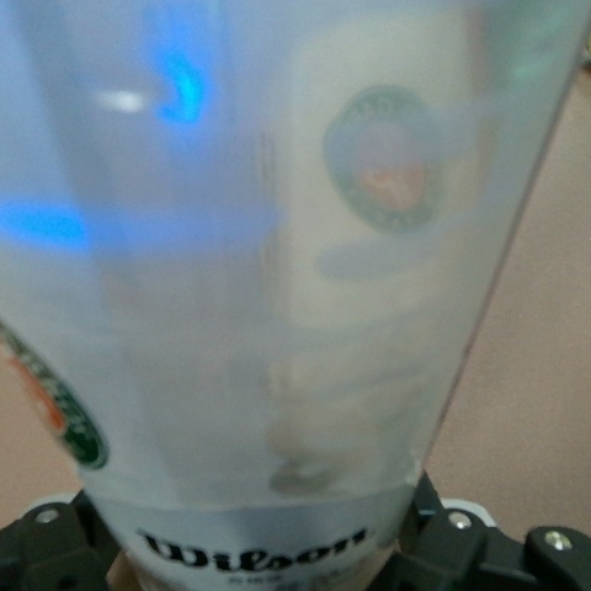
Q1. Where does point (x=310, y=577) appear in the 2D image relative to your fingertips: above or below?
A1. below

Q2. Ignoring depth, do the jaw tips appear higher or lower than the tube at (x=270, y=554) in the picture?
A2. higher

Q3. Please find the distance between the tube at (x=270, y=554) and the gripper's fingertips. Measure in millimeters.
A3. around 76 mm

